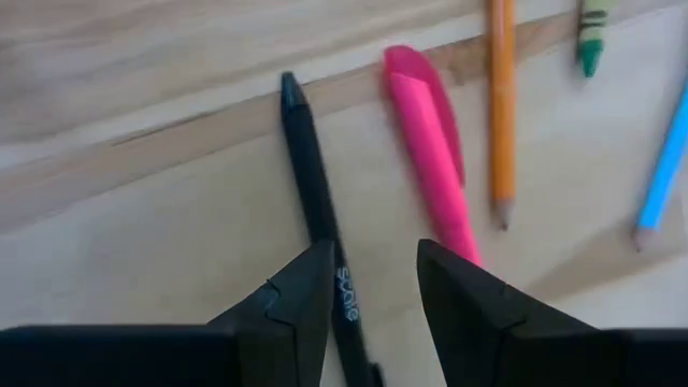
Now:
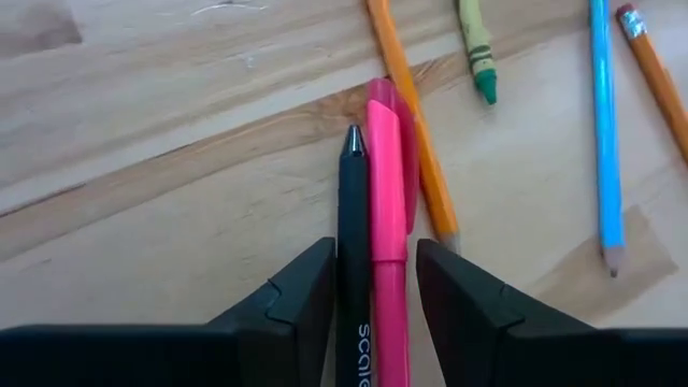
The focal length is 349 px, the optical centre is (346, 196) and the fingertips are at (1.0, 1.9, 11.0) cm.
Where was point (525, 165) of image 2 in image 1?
[588, 143]
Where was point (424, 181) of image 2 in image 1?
[494, 146]
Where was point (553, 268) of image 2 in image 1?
[583, 239]
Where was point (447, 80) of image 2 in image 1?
[553, 44]
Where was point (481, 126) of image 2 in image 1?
[569, 97]
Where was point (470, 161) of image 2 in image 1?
[546, 131]
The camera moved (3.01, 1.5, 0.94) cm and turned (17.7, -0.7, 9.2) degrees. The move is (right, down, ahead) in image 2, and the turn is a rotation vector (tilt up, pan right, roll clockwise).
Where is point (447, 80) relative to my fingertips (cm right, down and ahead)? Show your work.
Same point in image 1: (553, 44)
Lens distortion: small
With the camera's turn undone = (553, 44) rotated by (-17.7, 0.7, -9.2) degrees = (523, 131)
Shift in x = 523 - 447 = 76 px
Pixels from centre = 523 - 346 = 177 px
Depth = (focal length · move right - pixels from centre · move ahead) / shift = (349 · 3.01 - 177 · 0.94) / 76 = (1050.49 - 166.38) / 76 = 884.11 / 76 = 11.6 cm
Right of the camera = (x - centre x) · depth / focal length = (447 - 346) · 11.6 / 349 = 3.4 cm
Down from the camera = (y - centre y) · depth / focal length = (80 - 196) · 11.6 / 349 = -3.9 cm
From the fingertips = (right, down, depth) - fingertips = (3.4, -3.9, 11.6) - (1.0, 1.9, 11.0) = (2.4, -5.8, 0.6) cm
Would closing now pinch that exact spot? no
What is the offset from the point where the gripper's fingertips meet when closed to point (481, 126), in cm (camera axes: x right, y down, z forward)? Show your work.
Same point in image 1: (569, 97)
Lens distortion: small
With the camera's turn undone = (569, 97) rotated by (-17.7, 0.7, -9.2) degrees = (554, 174)
Shift in x = 554 - 481 = 73 px
Pixels from centre = 554 - 346 = 208 px
Depth = (focal length · move right - pixels from centre · move ahead) / shift = (349 · 3.01 - 208 · 0.94) / 73 = (1050.49 - 195.52) / 73 = 854.97 / 73 = 11.7 cm
Right of the camera = (x - centre x) · depth / focal length = (481 - 346) · 11.7 / 349 = 4.5 cm
Down from the camera = (y - centre y) · depth / focal length = (126 - 196) · 11.7 / 349 = -2.3 cm
From the fingertips = (right, down, depth) - fingertips = (4.5, -2.3, 11.7) - (1.0, 1.9, 11.0) = (3.5, -4.2, 0.7) cm
Would closing now pinch that exact spot? no
